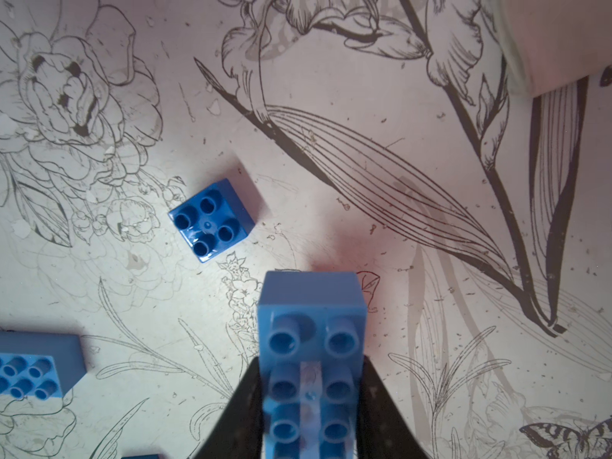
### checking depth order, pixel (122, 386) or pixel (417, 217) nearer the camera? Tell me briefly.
Closer: pixel (417, 217)

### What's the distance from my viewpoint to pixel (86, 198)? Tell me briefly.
Depth: 15.7 cm.

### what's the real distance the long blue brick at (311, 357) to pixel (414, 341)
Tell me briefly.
Just about 13.0 cm.

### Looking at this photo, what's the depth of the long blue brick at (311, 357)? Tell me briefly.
Approximately 7.6 cm.

